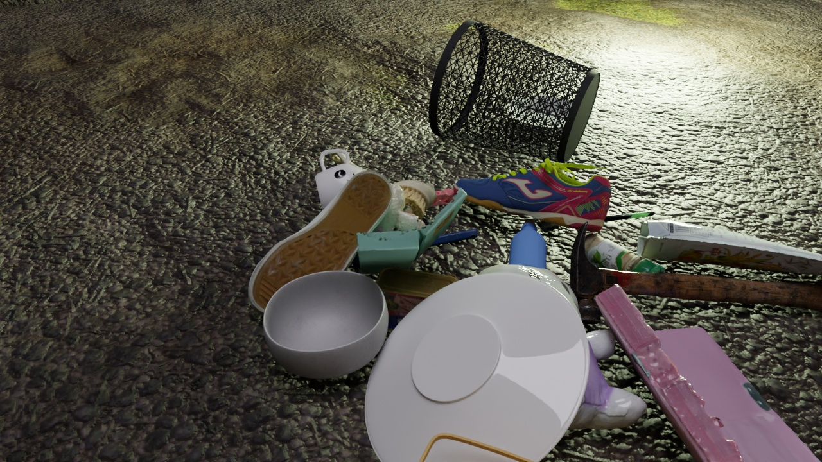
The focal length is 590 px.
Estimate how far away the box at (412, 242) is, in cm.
69.7
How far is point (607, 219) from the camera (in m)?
0.875
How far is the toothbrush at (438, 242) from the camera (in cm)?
81.7
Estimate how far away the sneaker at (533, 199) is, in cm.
85.6
